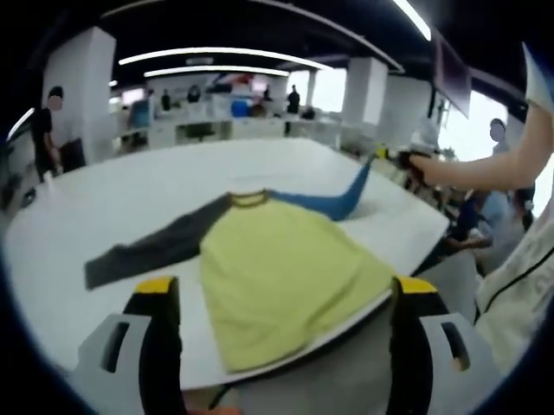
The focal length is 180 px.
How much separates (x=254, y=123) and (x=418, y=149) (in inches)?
93.99

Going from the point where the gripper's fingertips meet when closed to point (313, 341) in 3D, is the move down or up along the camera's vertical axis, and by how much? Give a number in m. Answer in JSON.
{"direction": "down", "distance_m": 0.161}

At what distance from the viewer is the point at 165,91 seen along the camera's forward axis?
16.547ft

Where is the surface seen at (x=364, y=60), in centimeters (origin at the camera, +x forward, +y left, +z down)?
(314.7, -196.7, -345.9)

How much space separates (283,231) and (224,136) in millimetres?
2768

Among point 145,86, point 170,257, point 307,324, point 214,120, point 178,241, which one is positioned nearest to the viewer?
point 307,324

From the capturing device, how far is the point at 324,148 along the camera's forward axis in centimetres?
120.3

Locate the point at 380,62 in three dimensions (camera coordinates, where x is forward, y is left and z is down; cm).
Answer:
(310.2, -239.8, -347.2)

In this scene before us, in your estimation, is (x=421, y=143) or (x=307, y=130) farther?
(x=307, y=130)

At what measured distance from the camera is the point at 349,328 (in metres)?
0.24

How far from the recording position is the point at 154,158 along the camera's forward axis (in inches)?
30.49

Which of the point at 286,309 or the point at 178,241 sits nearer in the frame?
the point at 286,309

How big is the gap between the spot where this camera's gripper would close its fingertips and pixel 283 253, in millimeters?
255

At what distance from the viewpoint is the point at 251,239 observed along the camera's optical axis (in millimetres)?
397

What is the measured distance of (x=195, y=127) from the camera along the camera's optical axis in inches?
112.68

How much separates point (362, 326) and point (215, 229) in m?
0.37

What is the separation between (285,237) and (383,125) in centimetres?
558.1

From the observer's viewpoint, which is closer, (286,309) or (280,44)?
(286,309)

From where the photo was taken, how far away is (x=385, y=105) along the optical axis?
4.26 m

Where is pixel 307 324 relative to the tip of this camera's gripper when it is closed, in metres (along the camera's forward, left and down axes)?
(0.108, -0.039, 0.135)

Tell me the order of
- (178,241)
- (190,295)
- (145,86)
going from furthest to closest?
1. (145,86)
2. (178,241)
3. (190,295)

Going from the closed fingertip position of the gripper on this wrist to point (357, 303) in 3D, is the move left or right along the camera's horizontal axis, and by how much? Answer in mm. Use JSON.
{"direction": "right", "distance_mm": 136}

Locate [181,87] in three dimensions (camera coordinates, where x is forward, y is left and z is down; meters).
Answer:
(5.286, 3.975, -4.441)

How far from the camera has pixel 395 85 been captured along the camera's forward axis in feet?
12.30

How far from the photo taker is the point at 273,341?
8.31 inches

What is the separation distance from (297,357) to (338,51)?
18.775 ft

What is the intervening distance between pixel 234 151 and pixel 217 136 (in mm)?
2693
